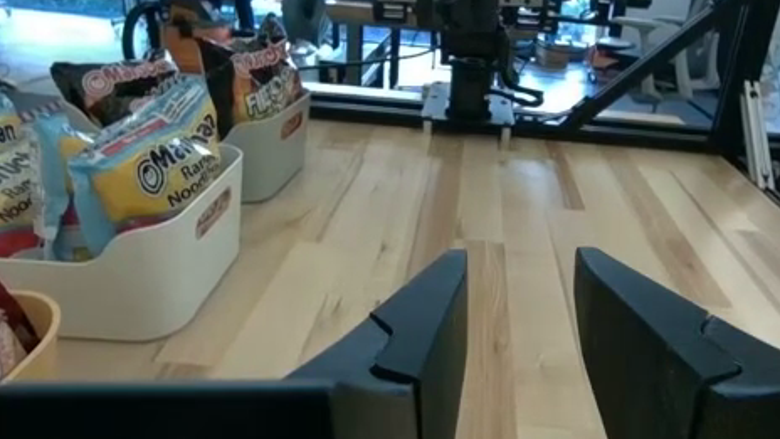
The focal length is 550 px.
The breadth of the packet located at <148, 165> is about 6.1 cm.
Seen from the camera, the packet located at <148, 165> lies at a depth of 30.6 cm.
